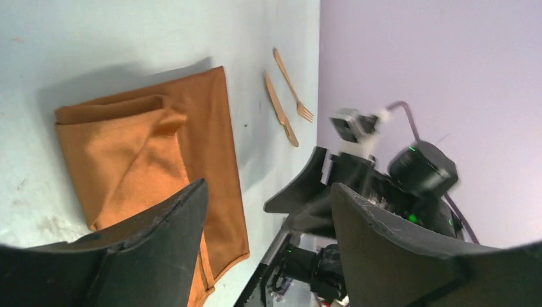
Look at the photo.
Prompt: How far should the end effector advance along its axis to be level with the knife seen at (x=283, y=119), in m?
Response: 0.263 m

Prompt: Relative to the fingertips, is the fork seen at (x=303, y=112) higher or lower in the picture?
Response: higher

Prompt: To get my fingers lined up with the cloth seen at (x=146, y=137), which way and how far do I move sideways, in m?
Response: left 0.087 m

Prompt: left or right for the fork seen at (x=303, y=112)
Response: right

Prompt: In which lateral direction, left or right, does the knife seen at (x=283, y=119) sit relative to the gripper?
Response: right

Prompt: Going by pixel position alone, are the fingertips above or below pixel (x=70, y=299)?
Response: above

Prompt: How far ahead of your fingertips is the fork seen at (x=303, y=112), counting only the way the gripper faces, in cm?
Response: 34.9 cm

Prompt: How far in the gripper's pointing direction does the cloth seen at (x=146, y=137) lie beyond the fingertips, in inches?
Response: 2.0 in

